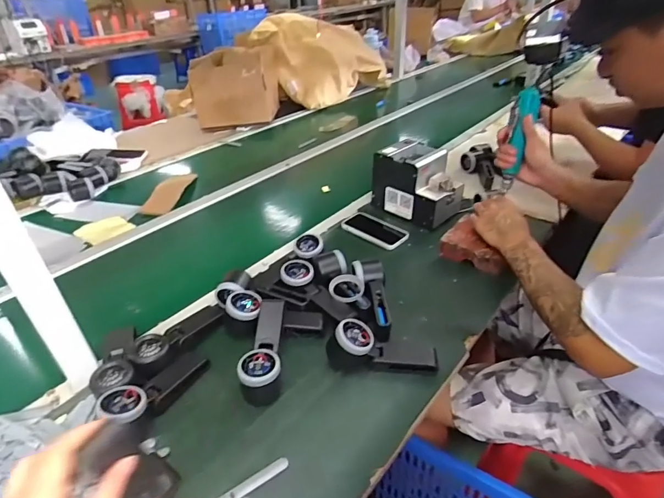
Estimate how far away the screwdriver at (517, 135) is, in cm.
82.9
